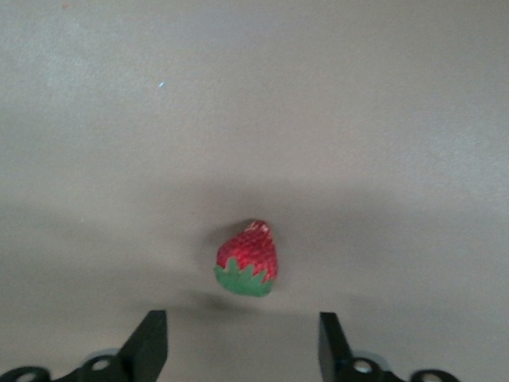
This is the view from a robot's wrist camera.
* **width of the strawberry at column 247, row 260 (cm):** 2.8
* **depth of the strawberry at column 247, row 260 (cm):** 16.5
